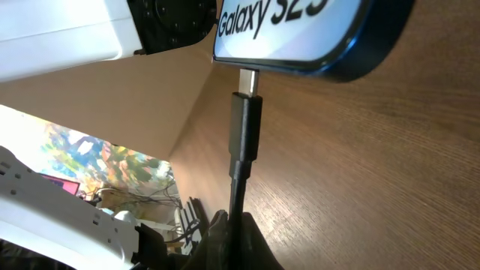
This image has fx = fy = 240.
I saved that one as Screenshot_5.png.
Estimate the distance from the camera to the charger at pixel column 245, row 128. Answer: About 8.3 centimeters.
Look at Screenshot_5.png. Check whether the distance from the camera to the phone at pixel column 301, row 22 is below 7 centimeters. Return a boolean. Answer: True
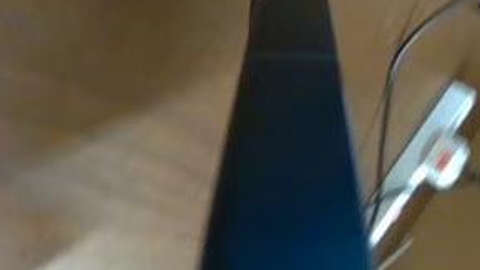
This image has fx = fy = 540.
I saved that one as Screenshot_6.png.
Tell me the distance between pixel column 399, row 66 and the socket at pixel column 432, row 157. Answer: About 18.0 centimeters.
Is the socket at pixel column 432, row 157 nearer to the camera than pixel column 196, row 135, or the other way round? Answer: Pixel column 196, row 135.
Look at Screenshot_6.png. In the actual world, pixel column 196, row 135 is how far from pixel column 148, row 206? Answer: About 4.2 centimeters.
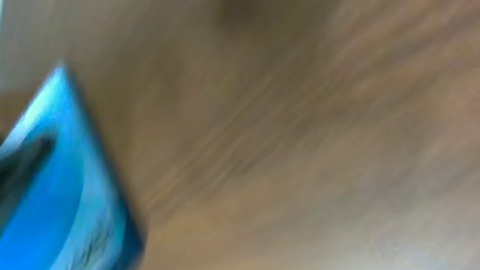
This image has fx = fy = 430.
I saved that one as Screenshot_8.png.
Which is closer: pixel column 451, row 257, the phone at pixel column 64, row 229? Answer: The phone at pixel column 64, row 229.
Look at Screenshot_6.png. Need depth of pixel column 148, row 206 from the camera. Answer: About 26.4 centimeters.
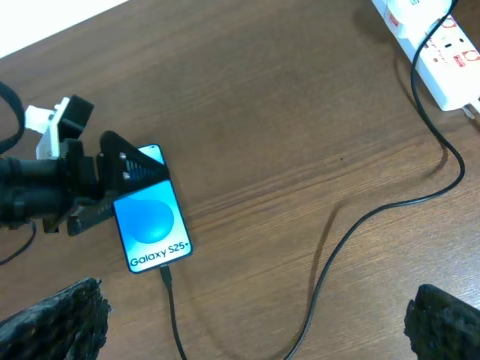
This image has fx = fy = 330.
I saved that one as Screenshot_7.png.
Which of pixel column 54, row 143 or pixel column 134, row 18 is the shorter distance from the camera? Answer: Pixel column 54, row 143.
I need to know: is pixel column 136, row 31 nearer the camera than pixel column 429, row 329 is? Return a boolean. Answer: False
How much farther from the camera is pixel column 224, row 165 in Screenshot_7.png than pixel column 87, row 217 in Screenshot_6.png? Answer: 19.4 centimeters.
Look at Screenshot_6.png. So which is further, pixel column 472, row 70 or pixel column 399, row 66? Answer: Pixel column 472, row 70.
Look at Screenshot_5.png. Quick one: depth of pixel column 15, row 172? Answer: About 23.9 centimeters.
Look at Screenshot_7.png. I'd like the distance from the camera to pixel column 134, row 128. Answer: About 47.9 centimeters.
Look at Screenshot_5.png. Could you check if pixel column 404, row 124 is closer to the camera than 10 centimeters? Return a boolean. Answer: False
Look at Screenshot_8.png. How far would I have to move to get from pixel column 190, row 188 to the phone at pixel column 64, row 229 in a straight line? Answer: About 18.8 centimeters.
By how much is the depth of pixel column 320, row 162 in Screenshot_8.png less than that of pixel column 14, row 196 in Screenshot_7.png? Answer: 4.8 centimeters.
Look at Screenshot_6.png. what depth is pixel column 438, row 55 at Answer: About 50.1 centimeters.
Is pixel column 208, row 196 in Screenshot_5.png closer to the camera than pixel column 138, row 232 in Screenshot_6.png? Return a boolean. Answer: False
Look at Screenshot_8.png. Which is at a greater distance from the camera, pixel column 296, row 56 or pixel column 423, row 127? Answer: Pixel column 296, row 56.
